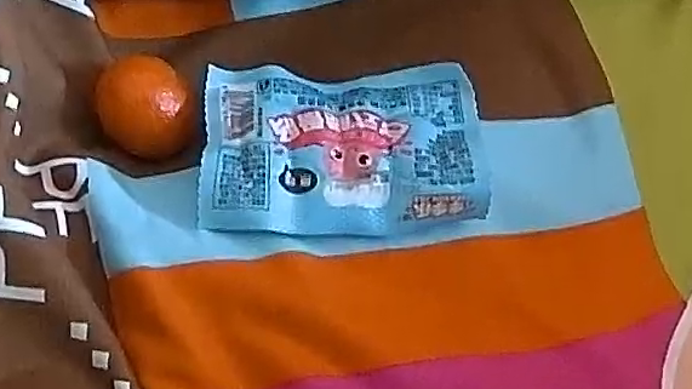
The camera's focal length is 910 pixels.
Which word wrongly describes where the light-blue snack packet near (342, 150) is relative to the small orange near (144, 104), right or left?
Left

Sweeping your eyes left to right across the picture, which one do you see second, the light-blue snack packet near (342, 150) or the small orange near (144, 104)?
The light-blue snack packet

